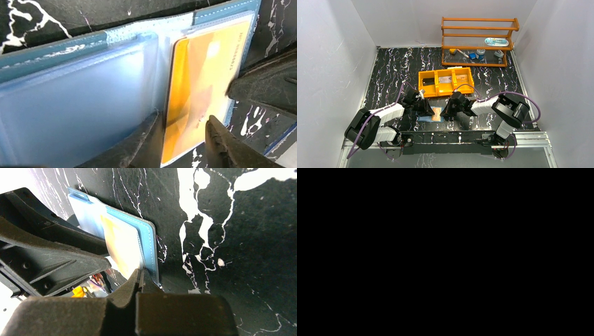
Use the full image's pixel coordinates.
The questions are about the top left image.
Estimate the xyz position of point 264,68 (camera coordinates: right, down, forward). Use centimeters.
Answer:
(7.2, -1.0, 16.1)

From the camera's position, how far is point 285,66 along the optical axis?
153 millimetres

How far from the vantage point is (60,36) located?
9.7cm

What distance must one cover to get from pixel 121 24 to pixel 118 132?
0.054 m

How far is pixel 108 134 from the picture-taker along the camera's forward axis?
0.435 ft

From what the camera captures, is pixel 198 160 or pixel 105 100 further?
pixel 198 160

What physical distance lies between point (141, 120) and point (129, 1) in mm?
62

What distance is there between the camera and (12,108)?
0.098 meters

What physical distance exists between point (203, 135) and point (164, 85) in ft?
0.228

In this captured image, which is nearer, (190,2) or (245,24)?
(190,2)

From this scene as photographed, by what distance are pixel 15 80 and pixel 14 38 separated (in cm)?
1.4

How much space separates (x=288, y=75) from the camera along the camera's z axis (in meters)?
0.157

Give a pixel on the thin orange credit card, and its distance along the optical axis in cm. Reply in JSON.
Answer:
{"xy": [204, 75], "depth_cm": 15.4}

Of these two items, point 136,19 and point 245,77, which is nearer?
point 136,19

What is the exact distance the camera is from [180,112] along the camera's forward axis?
0.520 feet

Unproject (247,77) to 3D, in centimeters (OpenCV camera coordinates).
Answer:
(6.3, -0.4, 16.5)

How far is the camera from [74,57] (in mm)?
103

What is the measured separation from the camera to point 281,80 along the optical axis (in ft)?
0.524
